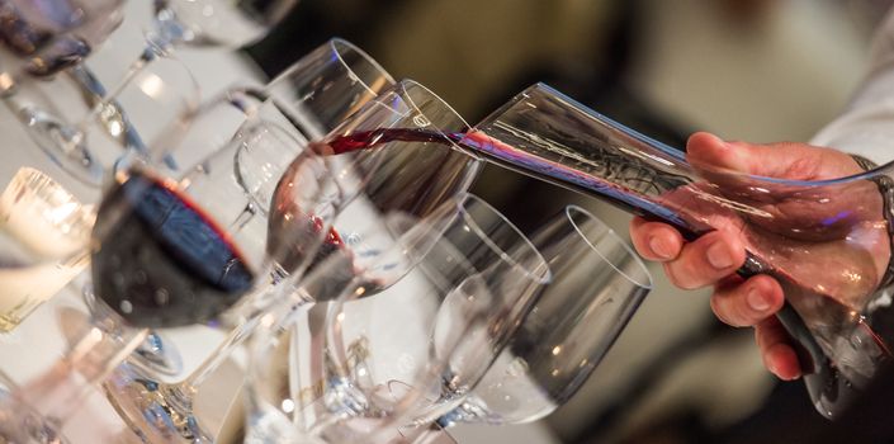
1. Let me know the depth of the red wine in glass at [164, 256]. Measure in mm. No need to be exact. Answer in a sentence.
Along the camera's viewing axis, the red wine in glass at [164, 256] is 799 mm out.
2. Measured from the camera, is the surface at [269, 226] farther than the surface at [64, 111]?
Nope.
3. If you stretched a string from the surface at [269, 226] straight to the red wine in glass at [164, 256], how long would it be, in mm? No need to be exact. Answer in a sentence.
In the real scene, the surface at [269, 226] and the red wine in glass at [164, 256] are separated by 54 mm, point to point.
4. What's the straight distance from the surface at [64, 111] over to the surface at [51, 91], in mm? No need to be exact. Answer in a sentence.
In the real scene, the surface at [64, 111] and the surface at [51, 91] are separated by 14 mm, point to point.
5. In this image, is the surface at [70, 307] over 370 mm away from the camera?
Yep.
6. Where along the depth axis is the surface at [51, 91], counting from the camera, in mm? No need to be exact. Answer in a sentence.
The surface at [51, 91] sits 930 mm from the camera.
